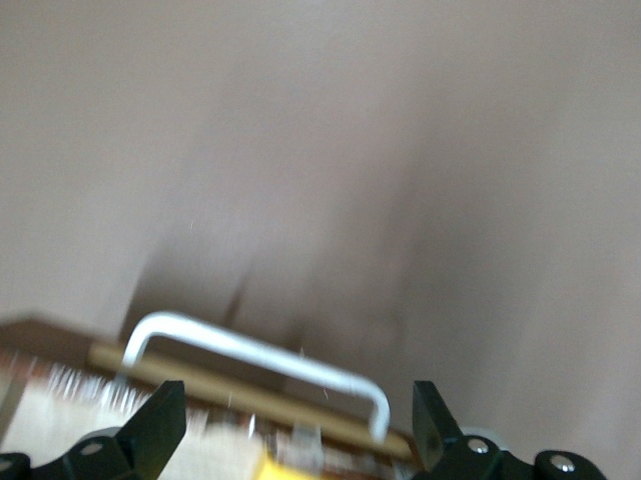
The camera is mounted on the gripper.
The white handle located at 178,327 — left of the gripper or not? Write 1 for yes and 0 for no.
1
how far do I still have to push forward to be even with the white handle located at 178,327
(Unit: cm)
16.5 centimetres
